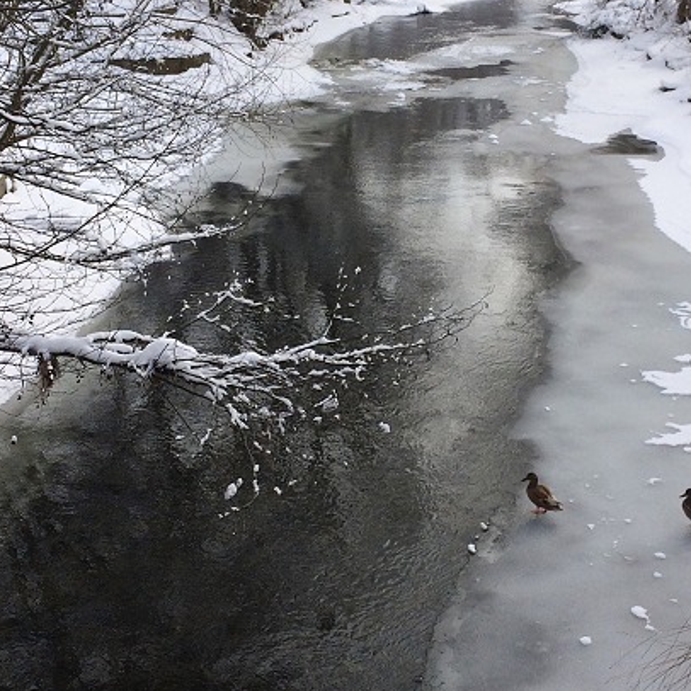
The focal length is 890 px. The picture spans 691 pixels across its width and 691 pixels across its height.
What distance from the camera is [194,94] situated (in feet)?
21.9

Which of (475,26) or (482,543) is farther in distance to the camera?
(475,26)

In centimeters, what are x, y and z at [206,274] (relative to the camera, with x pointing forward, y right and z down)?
(1161, -179, -92)

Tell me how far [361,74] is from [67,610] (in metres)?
21.7

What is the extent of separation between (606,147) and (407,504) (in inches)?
490

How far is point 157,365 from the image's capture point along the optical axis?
17.5ft

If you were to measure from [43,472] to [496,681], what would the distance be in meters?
4.19

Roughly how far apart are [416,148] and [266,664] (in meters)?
13.6

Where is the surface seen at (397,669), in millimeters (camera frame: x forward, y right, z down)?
(5657, 327, 2010)

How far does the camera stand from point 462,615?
6080mm

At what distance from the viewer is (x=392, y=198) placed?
14694mm

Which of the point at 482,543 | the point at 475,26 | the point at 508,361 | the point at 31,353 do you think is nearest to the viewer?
the point at 31,353

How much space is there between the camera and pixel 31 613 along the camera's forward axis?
20.2ft

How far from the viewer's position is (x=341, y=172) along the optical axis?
52.9 ft

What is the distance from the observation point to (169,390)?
8.97 metres

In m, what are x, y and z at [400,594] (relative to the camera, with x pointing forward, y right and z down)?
(6.26, 0.39, 1.72)

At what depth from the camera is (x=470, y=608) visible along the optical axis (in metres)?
6.14

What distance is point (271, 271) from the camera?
460 inches

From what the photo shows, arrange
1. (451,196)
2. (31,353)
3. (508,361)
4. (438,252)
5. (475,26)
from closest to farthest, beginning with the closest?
(31,353)
(508,361)
(438,252)
(451,196)
(475,26)

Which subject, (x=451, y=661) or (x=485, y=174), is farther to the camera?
(x=485, y=174)

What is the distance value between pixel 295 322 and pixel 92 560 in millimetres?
4207

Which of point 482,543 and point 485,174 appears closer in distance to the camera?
point 482,543

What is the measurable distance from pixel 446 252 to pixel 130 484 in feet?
20.3
